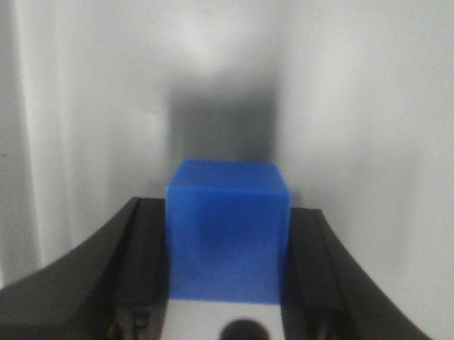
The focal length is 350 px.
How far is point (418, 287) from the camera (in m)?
0.165
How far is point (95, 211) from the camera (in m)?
0.150
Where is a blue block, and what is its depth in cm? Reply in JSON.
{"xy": [228, 208], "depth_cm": 9.6}
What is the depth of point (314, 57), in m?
0.138
